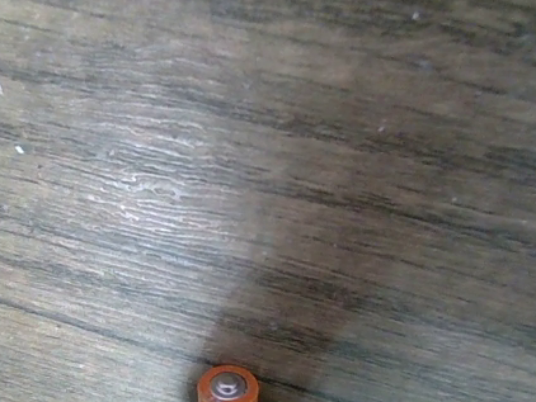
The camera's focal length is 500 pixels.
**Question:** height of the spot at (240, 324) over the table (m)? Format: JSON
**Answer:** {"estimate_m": 0.000}

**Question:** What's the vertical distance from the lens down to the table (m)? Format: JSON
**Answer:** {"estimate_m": 0.062}

